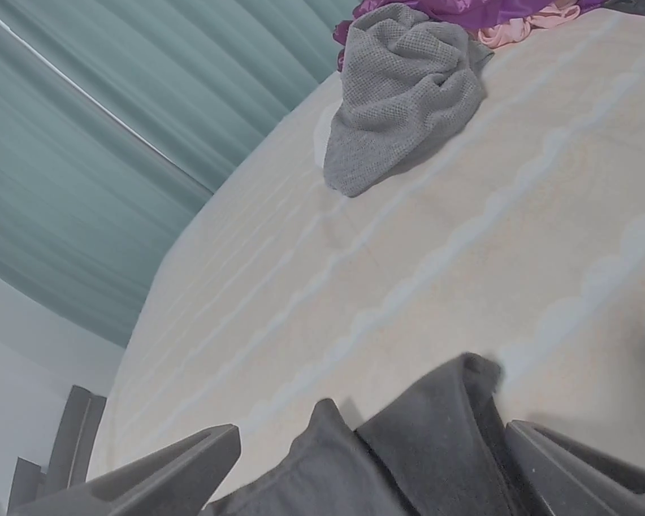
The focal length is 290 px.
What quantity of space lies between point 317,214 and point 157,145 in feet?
4.781

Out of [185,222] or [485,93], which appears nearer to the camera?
[485,93]

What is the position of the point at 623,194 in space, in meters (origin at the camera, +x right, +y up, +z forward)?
(0.147, 0.036, 0.099)

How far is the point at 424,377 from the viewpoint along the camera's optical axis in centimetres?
12.5

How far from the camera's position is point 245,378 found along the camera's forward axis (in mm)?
247

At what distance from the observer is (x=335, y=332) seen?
197mm

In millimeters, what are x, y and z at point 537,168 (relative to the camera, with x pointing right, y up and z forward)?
(129, 58, 147)

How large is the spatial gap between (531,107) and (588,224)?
0.418ft

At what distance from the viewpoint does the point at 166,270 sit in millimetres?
977

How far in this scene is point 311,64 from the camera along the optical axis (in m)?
1.266

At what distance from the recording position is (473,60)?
0.267 metres

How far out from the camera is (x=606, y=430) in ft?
0.207

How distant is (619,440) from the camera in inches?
2.27

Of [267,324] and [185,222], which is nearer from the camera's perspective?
[267,324]

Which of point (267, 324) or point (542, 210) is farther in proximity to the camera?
point (267, 324)

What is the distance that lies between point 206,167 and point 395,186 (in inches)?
58.08

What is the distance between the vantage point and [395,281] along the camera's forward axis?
0.184 metres

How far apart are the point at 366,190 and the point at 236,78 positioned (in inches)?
52.72

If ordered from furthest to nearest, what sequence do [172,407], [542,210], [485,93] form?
1. [172,407]
2. [485,93]
3. [542,210]

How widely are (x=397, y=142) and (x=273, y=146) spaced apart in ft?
2.101

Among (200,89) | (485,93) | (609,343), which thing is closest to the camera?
(609,343)

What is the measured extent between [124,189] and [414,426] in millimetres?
1851

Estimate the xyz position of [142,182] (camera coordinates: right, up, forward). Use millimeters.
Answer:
(-987, 417, 1487)
